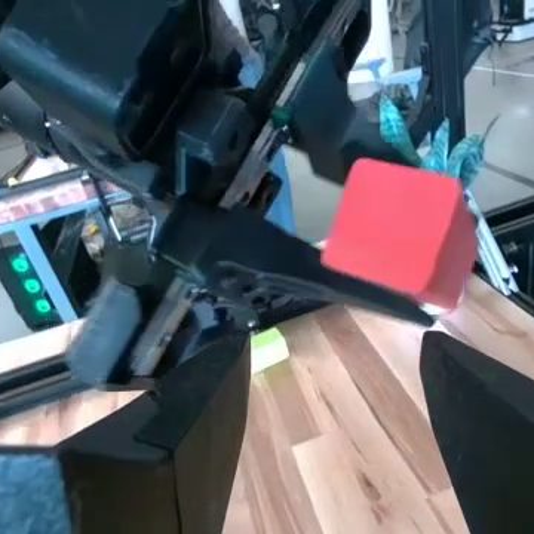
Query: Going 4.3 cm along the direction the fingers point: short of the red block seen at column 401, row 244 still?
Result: no
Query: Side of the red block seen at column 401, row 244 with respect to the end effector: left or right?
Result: right
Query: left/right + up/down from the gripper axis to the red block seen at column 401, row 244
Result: right: 1.5 cm; up: 2.1 cm
